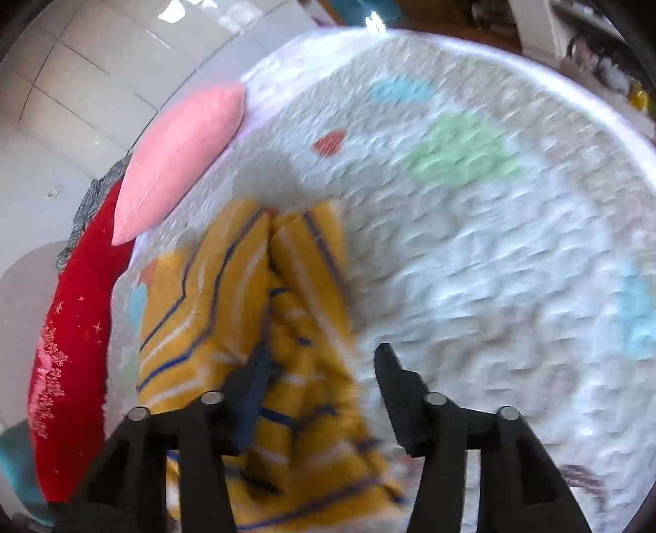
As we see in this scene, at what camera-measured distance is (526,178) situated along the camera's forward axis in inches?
4.67

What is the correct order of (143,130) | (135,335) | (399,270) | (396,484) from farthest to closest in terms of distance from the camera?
(143,130), (135,335), (399,270), (396,484)

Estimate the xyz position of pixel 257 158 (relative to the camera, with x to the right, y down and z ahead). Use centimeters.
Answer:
(-9.1, -14.2, 31.1)

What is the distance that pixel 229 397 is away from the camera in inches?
2.92

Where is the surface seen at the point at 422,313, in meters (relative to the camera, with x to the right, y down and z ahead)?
(0.049, 0.024, 0.127)

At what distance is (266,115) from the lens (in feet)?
1.278

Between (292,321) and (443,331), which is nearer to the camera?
(443,331)

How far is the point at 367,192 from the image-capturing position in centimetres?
18.5

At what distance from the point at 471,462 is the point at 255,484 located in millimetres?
102

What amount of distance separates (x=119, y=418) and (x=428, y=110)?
23.69 inches

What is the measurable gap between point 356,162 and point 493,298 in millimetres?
152

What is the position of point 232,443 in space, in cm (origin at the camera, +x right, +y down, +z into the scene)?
(-2.7, 5.1, 5.9)

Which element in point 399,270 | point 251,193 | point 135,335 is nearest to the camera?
point 399,270

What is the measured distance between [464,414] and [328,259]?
0.381 feet

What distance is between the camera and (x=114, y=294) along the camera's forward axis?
0.486 m

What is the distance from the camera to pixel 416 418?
0.067m

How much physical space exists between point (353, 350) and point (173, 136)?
17.96 inches

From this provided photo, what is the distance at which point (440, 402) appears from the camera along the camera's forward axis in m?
0.070

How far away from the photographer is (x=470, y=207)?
0.135 meters

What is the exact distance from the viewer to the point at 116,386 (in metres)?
0.324

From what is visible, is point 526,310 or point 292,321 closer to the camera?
point 526,310

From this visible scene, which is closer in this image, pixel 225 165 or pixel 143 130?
pixel 225 165
